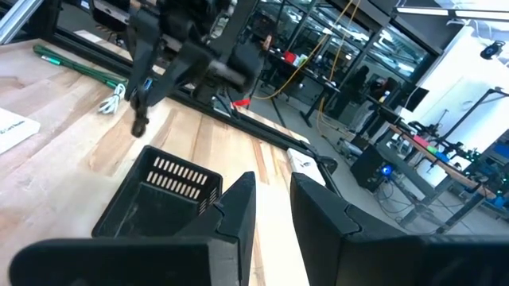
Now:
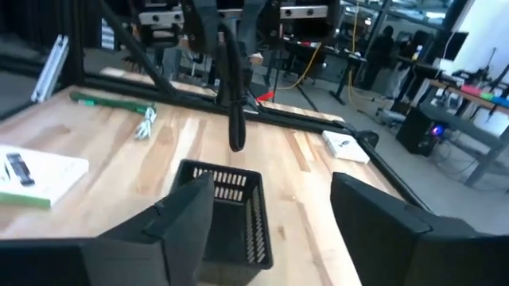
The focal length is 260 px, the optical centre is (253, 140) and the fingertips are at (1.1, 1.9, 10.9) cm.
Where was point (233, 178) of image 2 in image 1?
[194, 175]
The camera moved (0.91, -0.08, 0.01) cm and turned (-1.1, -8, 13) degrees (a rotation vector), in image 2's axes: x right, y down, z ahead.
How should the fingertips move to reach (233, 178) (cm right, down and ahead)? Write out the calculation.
In image 1: (194, 175)
Lens distortion: small
Corrected for the turn = (194, 175) rotated by (1.1, 8, -13) degrees = (240, 177)
Parallax in x = 240 - 233 = 7 px, too small to triangulate
Depth ≈ 36.5 cm
Right of the camera = (x - centre x) × depth / focal length = (233 - 253) × 36.5 / 260 = -2.8 cm
Down from the camera = (y - centre y) × depth / focal length = (178 - 140) × 36.5 / 260 = 5.3 cm
From the fingertips = (right, down, depth) - fingertips = (-2.8, 5.3, 36.5) - (1.1, 1.9, 10.9) = (-3.9, 3.4, 25.6) cm
Between the fingers? no
